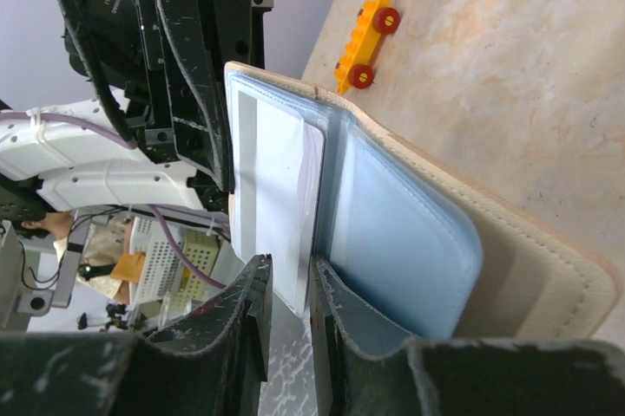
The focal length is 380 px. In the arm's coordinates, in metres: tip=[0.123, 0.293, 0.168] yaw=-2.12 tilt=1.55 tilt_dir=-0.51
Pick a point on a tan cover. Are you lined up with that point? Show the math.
Tan cover: pixel (547, 290)
Where the gripper would land if it went straight down: (538, 325)
Gap right in the image: about 0.078 m
Gap up in the image: about -0.041 m (as if seen from straight overhead; perspective puts the point's pixel above the landing spot)
Image right, in the arm's axes = (cos(yaw), sin(yaw)) = (cos(-2.12), sin(-2.12)) = (-0.522, -0.853)
Image up, in the arm's axes = (-sin(yaw), cos(yaw)) = (0.853, -0.522)
Move = gap right * image right + gap up * image up = 0.078 * (-0.522, -0.853) + (-0.041) * (0.853, -0.522) = (-0.076, -0.045) m
Target = tip + move = (0.123, 0.293) + (-0.076, -0.045) = (0.047, 0.248) m
Length of the move = sqrt((-0.076)^2 + (-0.045)^2) = 0.088 m
Lined up (within 0.02 m)? 0.088 >= 0.02, so no
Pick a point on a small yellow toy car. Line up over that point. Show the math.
Small yellow toy car: pixel (378, 17)
Where the gripper would land if it went straight down: (538, 325)
Gap right in the image: about -0.014 m
Gap up in the image: about 0.344 m
Image right, in the arm's axes = (cos(yaw), sin(yaw)) = (cos(-2.12), sin(-2.12)) = (-0.522, -0.853)
Image up, in the arm's axes = (-sin(yaw), cos(yaw)) = (0.853, -0.522)
Move = gap right * image right + gap up * image up = -0.014 * (-0.522, -0.853) + 0.344 * (0.853, -0.522) = (0.301, -0.168) m
Target = tip + move = (0.123, 0.293) + (0.301, -0.168) = (0.424, 0.125) m
Length of the move = sqrt(0.301^2 + (-0.168)^2) = 0.345 m
Lined up to begin with (within 0.02 m)? 0.345 >= 0.02, so no
